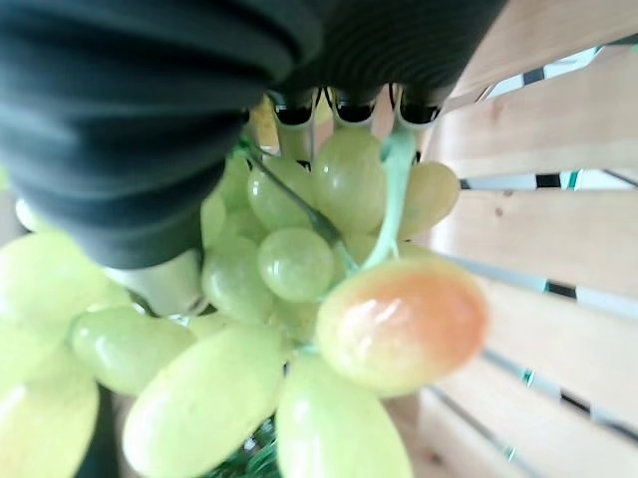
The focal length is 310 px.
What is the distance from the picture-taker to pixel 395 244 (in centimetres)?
9.8

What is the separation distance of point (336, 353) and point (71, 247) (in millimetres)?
82

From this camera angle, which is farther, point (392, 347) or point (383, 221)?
point (383, 221)

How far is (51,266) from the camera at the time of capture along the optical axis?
0.298 feet

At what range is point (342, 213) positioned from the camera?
10.2cm

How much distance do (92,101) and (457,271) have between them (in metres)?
0.081

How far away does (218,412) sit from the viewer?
0.081m

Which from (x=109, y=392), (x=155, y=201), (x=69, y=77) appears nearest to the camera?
(x=69, y=77)

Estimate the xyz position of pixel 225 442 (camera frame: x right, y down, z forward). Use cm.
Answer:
(-2.1, 5.0, 8.3)

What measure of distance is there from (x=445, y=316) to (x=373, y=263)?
0.090ft

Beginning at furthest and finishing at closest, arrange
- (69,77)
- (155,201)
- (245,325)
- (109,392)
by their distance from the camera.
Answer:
(109,392)
(245,325)
(155,201)
(69,77)

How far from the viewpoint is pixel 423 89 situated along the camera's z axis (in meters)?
0.078

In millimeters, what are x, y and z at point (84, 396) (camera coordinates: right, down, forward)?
(-72, 47, 104)

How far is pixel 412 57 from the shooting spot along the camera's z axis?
64 millimetres

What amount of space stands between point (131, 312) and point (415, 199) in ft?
0.327

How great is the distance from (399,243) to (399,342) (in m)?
0.037

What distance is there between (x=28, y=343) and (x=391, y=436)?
109 millimetres

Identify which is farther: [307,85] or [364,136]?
[364,136]

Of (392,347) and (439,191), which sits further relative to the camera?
(439,191)

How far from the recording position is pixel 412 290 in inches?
2.90

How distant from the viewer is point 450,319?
7.3 centimetres

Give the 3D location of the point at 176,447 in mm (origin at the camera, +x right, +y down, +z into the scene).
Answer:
(-30, 46, 76)

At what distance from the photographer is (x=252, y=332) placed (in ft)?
0.305
